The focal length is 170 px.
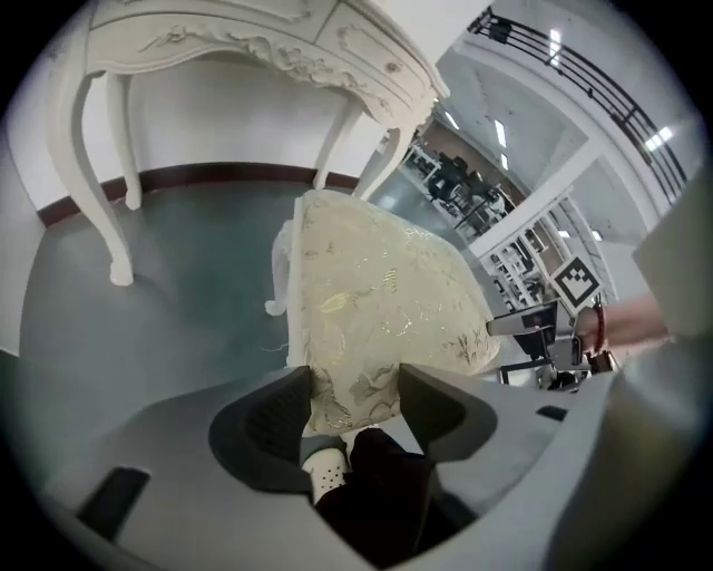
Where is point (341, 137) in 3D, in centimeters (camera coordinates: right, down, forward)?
(-7.8, -74.9, 68.9)

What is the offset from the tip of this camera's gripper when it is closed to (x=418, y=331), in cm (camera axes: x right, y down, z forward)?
(3.7, -2.0, 0.6)

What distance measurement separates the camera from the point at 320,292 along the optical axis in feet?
0.339

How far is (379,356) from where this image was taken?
10.2 centimetres

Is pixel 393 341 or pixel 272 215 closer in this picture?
pixel 393 341

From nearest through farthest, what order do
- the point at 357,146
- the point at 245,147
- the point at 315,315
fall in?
the point at 315,315
the point at 245,147
the point at 357,146

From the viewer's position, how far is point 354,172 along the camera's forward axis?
102.4 centimetres

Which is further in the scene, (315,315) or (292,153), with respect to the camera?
(292,153)

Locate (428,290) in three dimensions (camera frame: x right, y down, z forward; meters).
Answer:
(0.059, 0.004, 0.134)

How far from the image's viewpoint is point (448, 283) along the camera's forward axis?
0.149 meters

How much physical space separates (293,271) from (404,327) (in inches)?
3.31

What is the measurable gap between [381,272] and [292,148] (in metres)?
0.966

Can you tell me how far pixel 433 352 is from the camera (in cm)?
11.5

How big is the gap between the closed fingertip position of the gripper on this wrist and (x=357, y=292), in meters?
0.049

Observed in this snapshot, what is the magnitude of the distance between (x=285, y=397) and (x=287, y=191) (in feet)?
3.104

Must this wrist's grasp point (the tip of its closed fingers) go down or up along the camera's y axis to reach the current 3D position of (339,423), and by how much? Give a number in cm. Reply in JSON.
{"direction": "down", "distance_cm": 3.2}

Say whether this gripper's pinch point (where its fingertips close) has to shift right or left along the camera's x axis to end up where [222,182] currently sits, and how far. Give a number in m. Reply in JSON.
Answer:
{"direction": "left", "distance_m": 0.618}

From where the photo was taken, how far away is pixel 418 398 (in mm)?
69

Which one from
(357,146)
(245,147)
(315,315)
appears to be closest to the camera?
(315,315)

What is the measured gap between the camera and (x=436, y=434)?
0.054 meters

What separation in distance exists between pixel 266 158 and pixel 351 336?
3.241ft

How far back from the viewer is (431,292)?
5.29 inches

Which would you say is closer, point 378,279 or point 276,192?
point 378,279

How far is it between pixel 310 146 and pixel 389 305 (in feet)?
3.332

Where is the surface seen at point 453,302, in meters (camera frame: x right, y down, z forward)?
(0.090, 0.016, 0.143)

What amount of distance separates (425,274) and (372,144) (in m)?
1.143

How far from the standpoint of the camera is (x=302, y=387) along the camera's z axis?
2.99 inches
